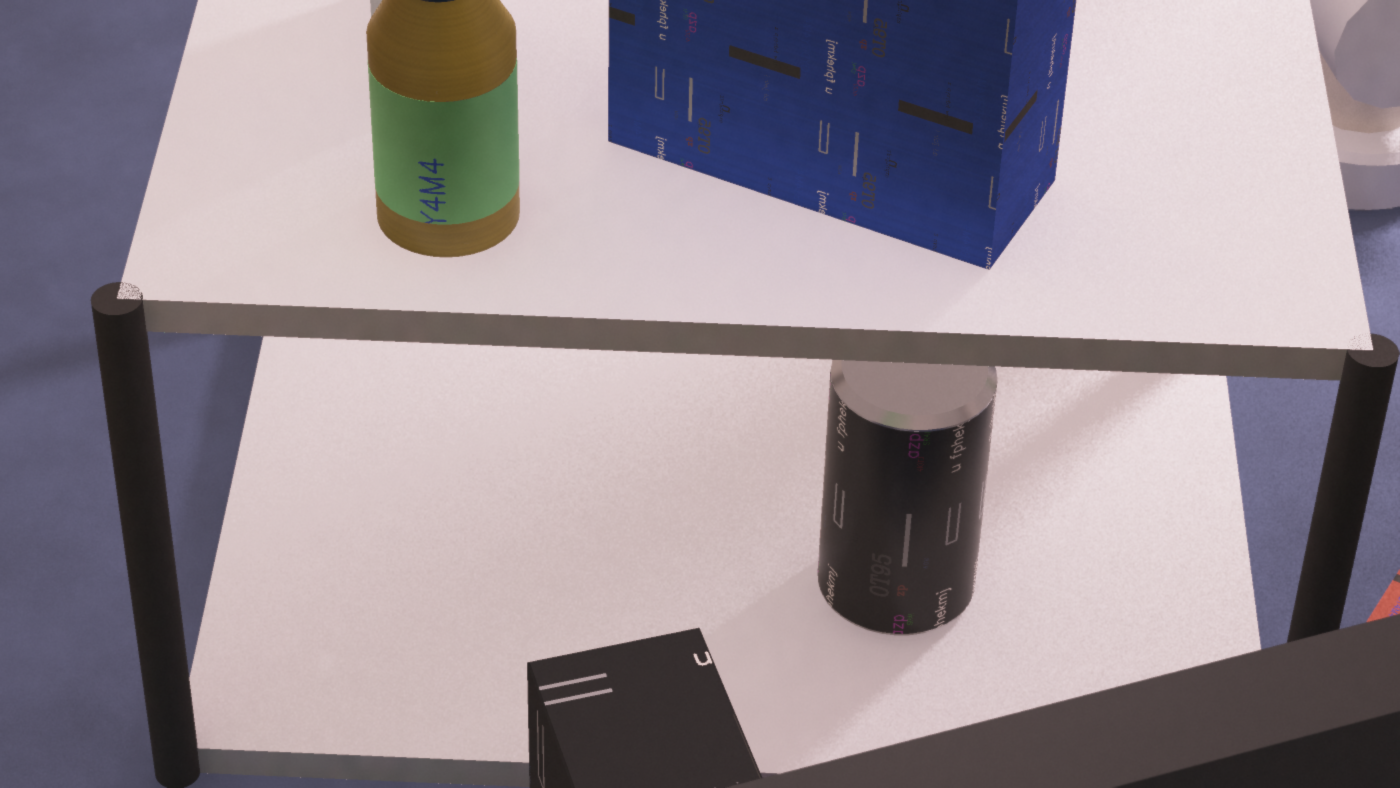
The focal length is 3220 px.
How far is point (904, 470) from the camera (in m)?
1.262
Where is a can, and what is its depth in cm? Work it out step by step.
Location: (904, 492)
Endpoints: (823, 492), (983, 503)
Apparent size = sqrt((983 - 823)^2 + (503 - 492)^2) = 160 px
Physical size: about 6.4 cm
Distance from the camera = focal length * physical size / apparent size = 3220 * 6.4 / 160 = 128.8 cm
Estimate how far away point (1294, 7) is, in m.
1.270
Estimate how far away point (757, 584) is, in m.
1.350
